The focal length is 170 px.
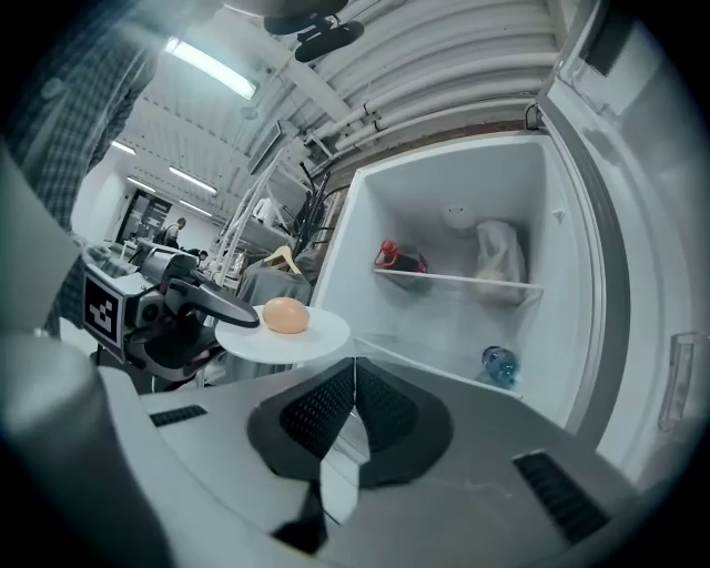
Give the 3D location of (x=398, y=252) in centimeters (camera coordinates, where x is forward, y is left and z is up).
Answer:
(43.7, -11.5, 8.1)

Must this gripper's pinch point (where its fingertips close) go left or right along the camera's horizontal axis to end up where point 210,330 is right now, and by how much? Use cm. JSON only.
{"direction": "left", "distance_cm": 16.1}

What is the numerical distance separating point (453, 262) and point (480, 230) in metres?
0.209

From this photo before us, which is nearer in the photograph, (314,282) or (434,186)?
(434,186)

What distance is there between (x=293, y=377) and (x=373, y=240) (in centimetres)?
43.8

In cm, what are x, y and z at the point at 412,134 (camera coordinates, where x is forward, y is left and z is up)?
(107.1, -45.8, 120.6)

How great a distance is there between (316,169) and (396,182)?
175.2cm

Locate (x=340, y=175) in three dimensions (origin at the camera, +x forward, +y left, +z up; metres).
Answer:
(1.617, 0.170, 1.141)

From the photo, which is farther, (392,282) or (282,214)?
(282,214)

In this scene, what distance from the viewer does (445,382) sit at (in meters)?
0.070

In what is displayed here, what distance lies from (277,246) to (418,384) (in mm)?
1614

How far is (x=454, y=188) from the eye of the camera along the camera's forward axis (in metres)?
0.342

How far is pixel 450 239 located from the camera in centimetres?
54.9

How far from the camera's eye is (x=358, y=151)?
1.394 m

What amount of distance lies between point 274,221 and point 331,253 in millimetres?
948

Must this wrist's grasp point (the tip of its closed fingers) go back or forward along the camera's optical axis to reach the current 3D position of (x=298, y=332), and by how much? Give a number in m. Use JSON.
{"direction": "forward", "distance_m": 0.082}

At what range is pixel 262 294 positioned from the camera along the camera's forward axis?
27.16 inches

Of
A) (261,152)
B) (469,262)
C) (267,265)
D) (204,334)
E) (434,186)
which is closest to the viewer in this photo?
(204,334)

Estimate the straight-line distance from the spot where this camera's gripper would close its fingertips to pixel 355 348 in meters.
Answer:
0.388

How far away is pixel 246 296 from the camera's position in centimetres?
71.8

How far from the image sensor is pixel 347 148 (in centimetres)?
131.7

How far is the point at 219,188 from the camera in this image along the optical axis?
115.12 inches

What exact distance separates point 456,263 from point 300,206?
1409 millimetres

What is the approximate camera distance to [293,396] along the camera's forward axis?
61 mm

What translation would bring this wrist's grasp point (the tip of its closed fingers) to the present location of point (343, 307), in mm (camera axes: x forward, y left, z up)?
(309, 24, -11)

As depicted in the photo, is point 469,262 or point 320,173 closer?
point 469,262

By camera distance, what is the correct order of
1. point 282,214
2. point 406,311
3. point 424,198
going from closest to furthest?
point 424,198 < point 406,311 < point 282,214
